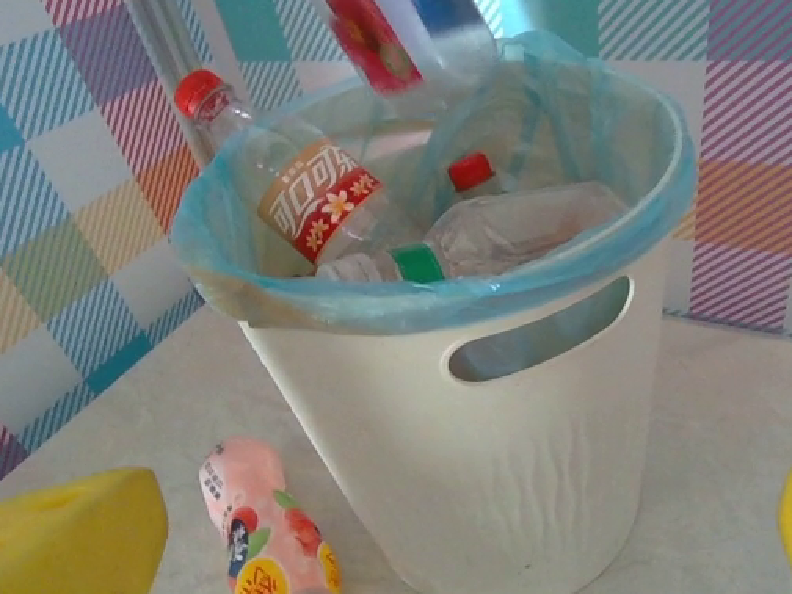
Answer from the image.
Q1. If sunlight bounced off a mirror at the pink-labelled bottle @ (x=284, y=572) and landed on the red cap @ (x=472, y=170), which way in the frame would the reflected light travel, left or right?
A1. right

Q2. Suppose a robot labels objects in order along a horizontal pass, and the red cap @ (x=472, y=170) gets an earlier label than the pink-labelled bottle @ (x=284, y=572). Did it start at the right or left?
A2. right

